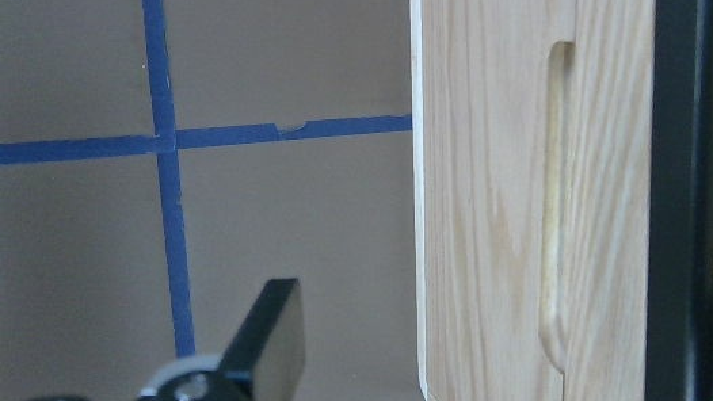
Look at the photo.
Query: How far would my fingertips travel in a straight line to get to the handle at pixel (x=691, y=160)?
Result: 6.1 cm
